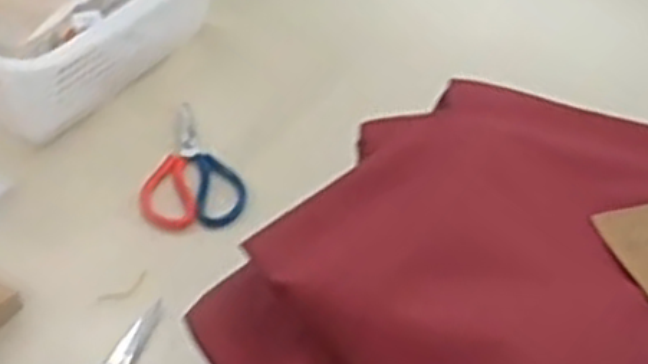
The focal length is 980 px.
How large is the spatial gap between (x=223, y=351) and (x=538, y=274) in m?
0.193

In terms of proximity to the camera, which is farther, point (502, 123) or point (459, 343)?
point (502, 123)

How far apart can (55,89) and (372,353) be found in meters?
0.566

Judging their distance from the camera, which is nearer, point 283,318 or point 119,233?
point 283,318

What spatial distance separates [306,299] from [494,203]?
0.141 m

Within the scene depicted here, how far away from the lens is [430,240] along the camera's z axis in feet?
1.924

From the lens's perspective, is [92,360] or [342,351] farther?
[92,360]

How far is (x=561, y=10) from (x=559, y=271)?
3.636 feet

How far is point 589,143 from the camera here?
0.706 metres

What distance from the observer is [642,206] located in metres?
0.655

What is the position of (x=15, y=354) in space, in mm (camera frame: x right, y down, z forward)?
(-260, 146, 846)

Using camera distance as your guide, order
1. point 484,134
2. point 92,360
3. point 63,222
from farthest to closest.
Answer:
point 63,222 → point 92,360 → point 484,134

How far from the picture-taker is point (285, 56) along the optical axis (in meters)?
1.205

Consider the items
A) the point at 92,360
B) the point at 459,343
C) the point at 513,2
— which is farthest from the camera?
the point at 513,2

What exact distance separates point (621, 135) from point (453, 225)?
197 mm

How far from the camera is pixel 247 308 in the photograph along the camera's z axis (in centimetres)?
58.4

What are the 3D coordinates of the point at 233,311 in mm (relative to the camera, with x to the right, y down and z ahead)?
(-54, 77, 591)

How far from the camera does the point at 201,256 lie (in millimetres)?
932

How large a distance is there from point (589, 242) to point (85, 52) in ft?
1.902

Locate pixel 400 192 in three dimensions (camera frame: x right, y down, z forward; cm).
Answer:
(4.9, 0.7, 63.3)

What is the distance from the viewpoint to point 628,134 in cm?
72.2

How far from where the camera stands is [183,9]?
3.590ft

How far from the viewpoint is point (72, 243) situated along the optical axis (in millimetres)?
924
